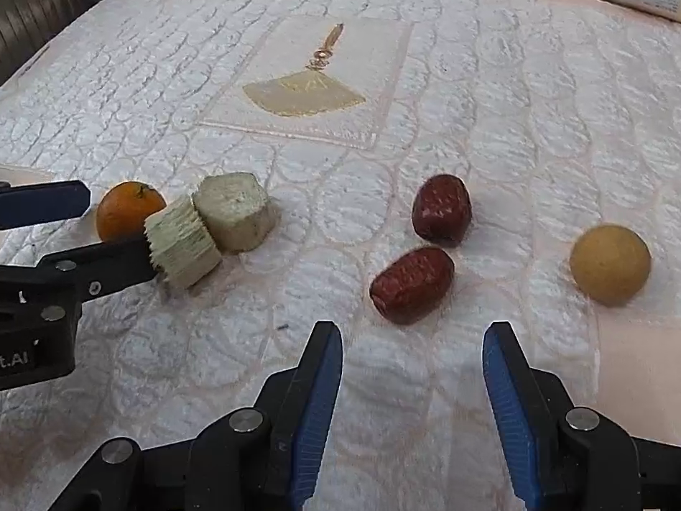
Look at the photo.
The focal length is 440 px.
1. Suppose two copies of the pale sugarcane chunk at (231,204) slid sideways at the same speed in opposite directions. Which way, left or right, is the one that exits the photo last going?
Right
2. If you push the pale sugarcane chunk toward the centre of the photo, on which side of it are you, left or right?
Left
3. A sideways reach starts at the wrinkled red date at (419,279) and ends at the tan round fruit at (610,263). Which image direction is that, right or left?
Right
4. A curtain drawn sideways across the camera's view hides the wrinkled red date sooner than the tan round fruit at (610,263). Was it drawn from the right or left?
Left
